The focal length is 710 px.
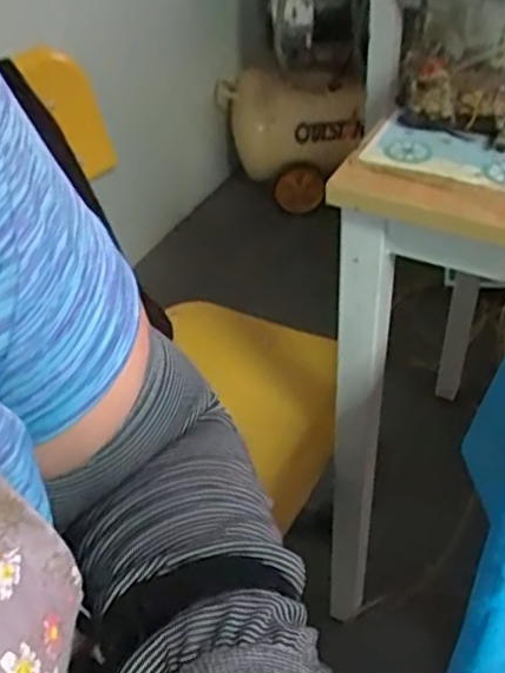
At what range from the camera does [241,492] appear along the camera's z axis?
0.995ft

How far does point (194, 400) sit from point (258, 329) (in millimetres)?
660

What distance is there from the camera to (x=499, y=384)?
61.1 cm

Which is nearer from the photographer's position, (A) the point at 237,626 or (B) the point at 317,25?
(A) the point at 237,626

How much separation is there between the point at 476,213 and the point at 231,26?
152.2cm

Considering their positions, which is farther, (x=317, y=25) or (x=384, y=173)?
(x=317, y=25)

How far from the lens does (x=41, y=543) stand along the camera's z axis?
22.1 centimetres

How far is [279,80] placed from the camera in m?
1.860

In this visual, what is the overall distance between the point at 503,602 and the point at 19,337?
9.08 inches

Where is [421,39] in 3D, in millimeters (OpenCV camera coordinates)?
(156, -267, 674)

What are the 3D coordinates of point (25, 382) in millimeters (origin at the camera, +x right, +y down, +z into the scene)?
(-73, 16, 240)

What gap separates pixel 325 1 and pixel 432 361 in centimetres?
87.8

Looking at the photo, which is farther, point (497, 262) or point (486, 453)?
point (486, 453)

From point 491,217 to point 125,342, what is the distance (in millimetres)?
371

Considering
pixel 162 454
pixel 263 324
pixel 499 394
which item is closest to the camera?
pixel 162 454

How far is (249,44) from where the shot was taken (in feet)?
6.104

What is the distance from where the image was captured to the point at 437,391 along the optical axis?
1496mm

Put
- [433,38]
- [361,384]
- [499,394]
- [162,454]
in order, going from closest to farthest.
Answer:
[162,454]
[499,394]
[433,38]
[361,384]

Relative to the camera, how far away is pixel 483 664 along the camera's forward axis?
0.275 metres

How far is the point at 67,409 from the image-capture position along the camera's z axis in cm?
25.8

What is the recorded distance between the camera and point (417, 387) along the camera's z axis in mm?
1568

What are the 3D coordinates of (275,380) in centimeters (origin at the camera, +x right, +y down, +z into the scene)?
(3.2, 6.1, 96.0)
